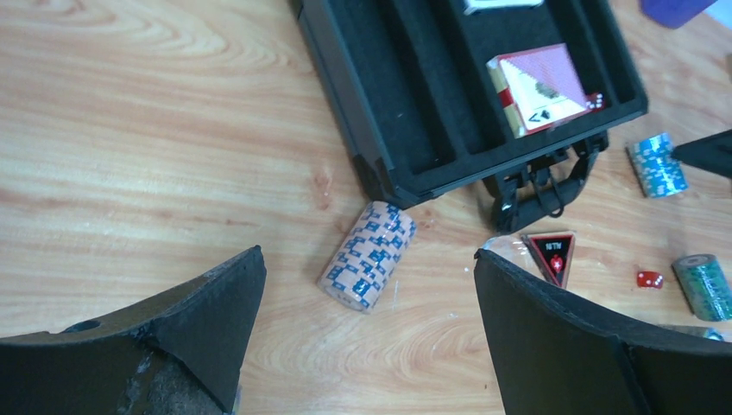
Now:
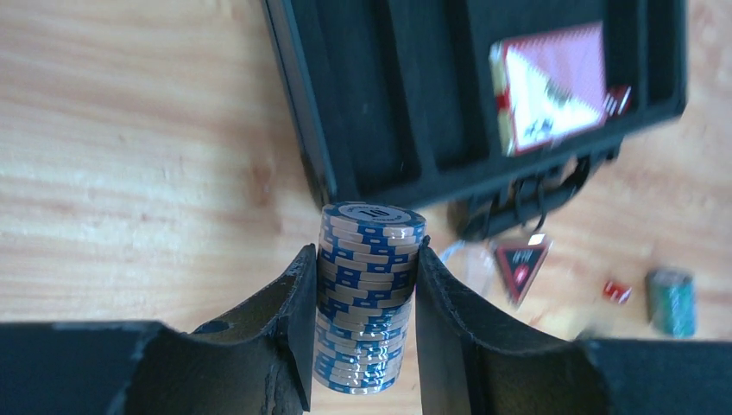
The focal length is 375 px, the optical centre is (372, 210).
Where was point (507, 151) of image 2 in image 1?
[520, 133]
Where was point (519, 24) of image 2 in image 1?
[503, 46]
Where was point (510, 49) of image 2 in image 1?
[502, 60]
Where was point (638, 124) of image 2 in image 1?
[616, 116]
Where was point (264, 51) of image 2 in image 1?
[313, 88]
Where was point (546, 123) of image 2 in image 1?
[545, 113]
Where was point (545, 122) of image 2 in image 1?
[544, 112]
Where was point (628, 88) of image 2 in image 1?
[599, 94]
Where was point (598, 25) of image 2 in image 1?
[562, 46]
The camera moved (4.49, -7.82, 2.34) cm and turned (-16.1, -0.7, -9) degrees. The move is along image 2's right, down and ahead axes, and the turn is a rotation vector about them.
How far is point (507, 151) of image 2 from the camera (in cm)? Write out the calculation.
Same point in image 1: (520, 133)
Lens distortion: small
Corrected for the turn = (520, 133) rotated by (16.1, 0.7, 9) degrees = (560, 41)
Shift in y = 41 - 151 = -110 px
Pixels from centre = 41 - 210 = -169 px
Depth = (focal length * move down - pixels from centre * move ahead) / shift = (375 * (-7.82) - (-169) * 2.34) / (-110) = (-2932.5 - (-395.46)) / (-110) = -2537.04 / (-110) = 23.1 cm
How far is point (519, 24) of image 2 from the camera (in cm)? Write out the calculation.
Same point in image 1: (503, 46)
Lens distortion: small
Corrected for the turn = (503, 46) rotated by (16.1, 0.7, 9) degrees = (570, -73)
Shift in y = -73 - 24 = -97 px
Pixels from centre = -73 - 210 = -283 px
Depth = (focal length * move down - pixels from centre * move ahead) / shift = (375 * (-7.82) - (-283) * 2.34) / (-97) = (-2932.5 - (-662.22)) / (-97) = -2270.28 / (-97) = 23.4 cm
